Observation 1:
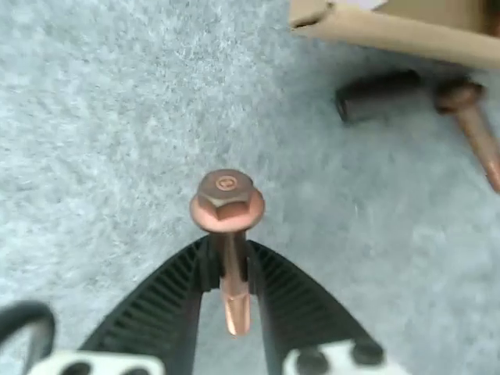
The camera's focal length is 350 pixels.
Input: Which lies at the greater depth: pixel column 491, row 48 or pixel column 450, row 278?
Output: Pixel column 450, row 278 lies farther out.
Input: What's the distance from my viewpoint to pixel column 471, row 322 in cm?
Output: Pixel column 471, row 322 sits about 23.8 cm away.
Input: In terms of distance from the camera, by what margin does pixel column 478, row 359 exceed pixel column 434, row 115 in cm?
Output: It's 7.5 cm farther away.
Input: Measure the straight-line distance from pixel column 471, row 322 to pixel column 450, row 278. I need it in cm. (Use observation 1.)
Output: approx 4.5 cm
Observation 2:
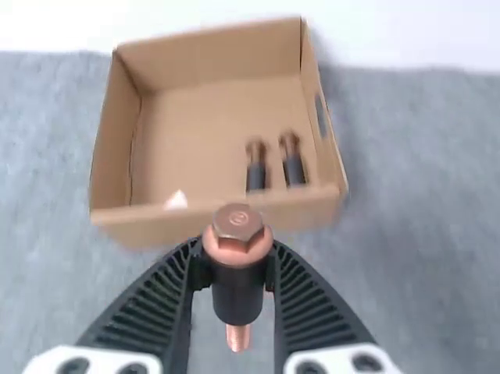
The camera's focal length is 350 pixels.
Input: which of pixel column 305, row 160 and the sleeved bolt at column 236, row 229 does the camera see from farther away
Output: Pixel column 305, row 160 is the more distant one.
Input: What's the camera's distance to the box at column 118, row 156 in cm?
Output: 32.6 cm.
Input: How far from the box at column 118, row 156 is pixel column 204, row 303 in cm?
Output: ~15.5 cm
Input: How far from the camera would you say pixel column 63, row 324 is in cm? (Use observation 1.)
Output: About 21.7 cm from the camera.
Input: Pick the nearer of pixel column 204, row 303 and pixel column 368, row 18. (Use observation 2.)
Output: Pixel column 204, row 303, I think.
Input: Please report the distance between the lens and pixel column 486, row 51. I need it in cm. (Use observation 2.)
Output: Around 35.8 cm.
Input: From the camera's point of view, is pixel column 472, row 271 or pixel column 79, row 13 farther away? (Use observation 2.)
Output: The farther one is pixel column 79, row 13.
